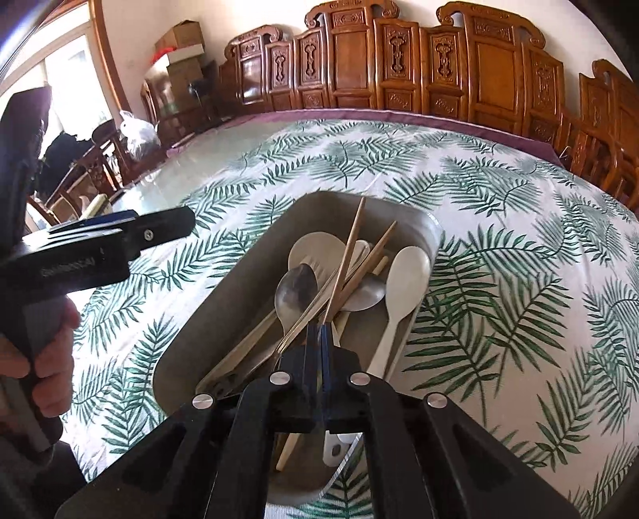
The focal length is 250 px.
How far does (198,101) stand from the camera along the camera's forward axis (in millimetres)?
1222

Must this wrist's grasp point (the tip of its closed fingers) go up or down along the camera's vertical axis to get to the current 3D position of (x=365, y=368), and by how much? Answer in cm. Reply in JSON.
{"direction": "down", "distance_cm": 3.1}

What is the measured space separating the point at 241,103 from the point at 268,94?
264 mm

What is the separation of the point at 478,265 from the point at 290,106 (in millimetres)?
1430

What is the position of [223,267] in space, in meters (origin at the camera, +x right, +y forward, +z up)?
(-0.099, 0.246, 0.003)

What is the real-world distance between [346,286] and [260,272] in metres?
0.07

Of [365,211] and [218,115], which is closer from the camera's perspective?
[365,211]

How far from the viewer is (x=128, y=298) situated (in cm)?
24.3

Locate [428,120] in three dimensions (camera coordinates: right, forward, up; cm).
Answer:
(44.4, 78.4, 59.8)

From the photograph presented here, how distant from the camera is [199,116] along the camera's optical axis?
4.286 feet

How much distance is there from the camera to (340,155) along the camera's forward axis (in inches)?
14.99

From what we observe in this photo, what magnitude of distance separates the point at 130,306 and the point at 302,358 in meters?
0.26

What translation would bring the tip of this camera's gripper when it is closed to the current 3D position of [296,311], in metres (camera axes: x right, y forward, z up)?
(-0.015, 0.033, 0.009)

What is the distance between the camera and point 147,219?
0.334 ft

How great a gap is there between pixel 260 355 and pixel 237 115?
1.80 meters

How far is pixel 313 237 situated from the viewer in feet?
0.65

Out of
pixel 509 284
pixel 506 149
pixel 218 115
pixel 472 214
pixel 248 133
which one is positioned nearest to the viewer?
pixel 509 284

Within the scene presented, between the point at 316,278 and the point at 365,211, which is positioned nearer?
the point at 316,278

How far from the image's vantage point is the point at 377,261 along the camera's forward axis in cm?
18.7

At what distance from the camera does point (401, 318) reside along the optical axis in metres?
0.17

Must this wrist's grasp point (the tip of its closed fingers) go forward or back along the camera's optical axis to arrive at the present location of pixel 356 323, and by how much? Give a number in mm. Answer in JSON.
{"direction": "forward", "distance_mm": 50}

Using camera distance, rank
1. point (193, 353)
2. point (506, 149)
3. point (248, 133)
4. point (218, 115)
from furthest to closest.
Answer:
point (218, 115) > point (248, 133) > point (506, 149) > point (193, 353)

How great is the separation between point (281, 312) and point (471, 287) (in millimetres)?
157

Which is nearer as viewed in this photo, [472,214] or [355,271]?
[355,271]

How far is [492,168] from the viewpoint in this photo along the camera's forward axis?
0.990 ft

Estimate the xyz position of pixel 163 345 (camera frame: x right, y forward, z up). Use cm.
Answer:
(-14.7, 19.2, -7.2)

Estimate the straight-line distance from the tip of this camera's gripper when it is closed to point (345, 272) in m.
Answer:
0.05
